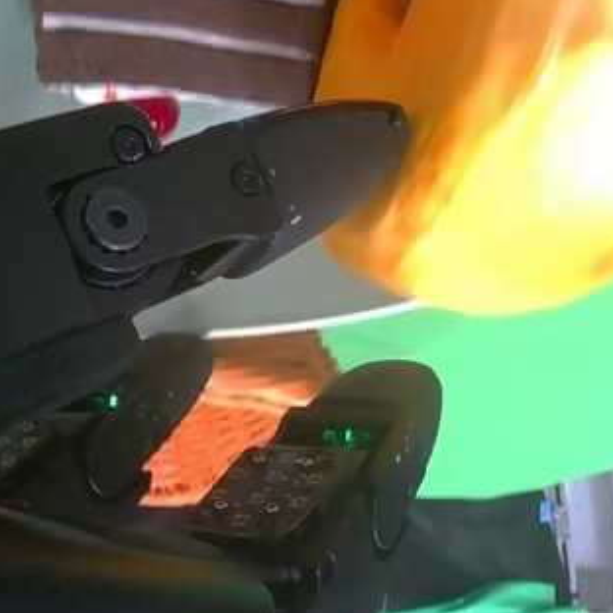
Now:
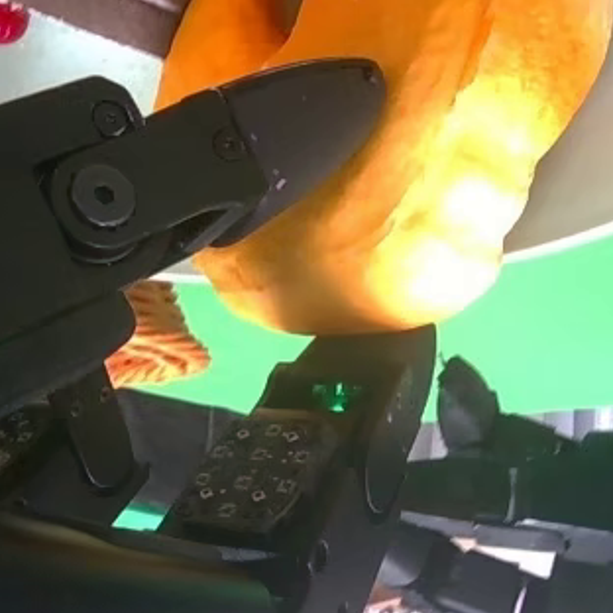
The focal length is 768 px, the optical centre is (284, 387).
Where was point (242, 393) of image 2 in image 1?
hidden
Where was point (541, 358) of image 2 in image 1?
out of view
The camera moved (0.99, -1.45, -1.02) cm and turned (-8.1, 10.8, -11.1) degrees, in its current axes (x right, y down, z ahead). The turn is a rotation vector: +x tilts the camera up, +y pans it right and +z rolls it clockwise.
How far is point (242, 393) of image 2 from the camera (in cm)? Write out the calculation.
Same point in image 1: hidden, so can't triangulate
Estimated depth ≈ 71.9 cm
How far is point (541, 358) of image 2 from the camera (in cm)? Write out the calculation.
Same point in image 1: out of view, so can't triangulate
Estimated depth ≈ 53.2 cm
